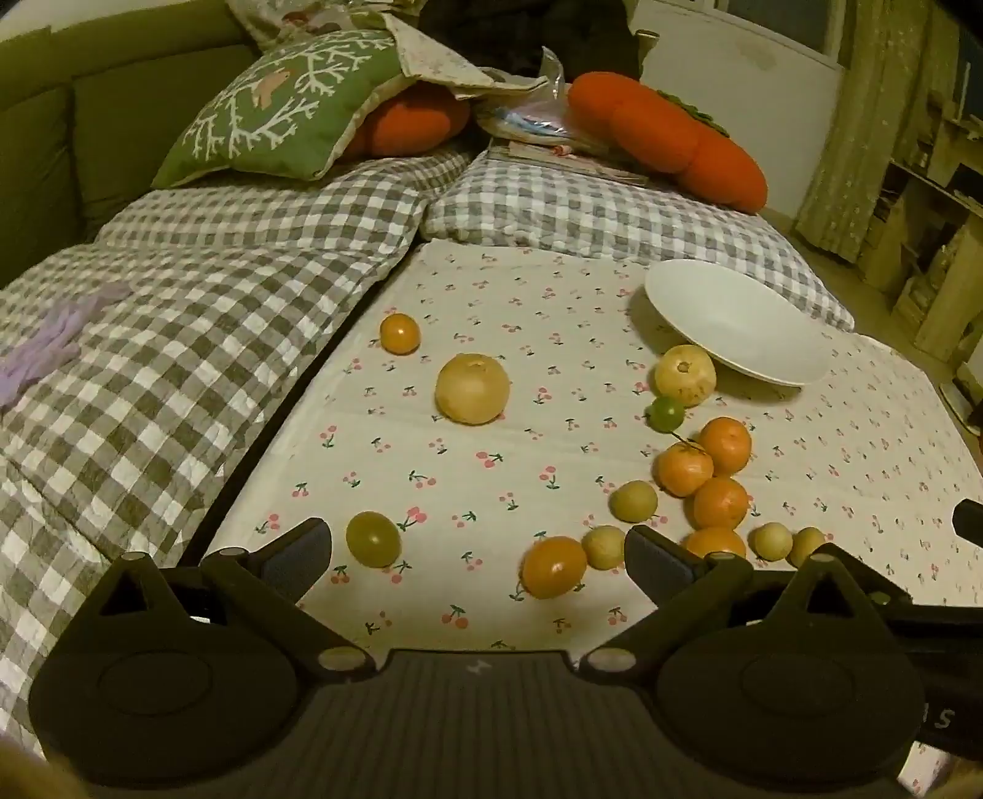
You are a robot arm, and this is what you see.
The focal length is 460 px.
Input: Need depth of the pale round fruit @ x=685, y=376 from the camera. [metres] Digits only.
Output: 0.328
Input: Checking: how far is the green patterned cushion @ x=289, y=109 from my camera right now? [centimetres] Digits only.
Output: 42.4
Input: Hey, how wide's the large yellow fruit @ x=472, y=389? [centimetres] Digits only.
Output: 5.0
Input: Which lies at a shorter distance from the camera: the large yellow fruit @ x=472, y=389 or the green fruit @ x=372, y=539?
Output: green fruit
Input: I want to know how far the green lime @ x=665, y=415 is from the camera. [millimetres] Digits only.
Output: 318
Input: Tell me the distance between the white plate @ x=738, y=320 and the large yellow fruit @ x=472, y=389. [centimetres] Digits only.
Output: 32.9
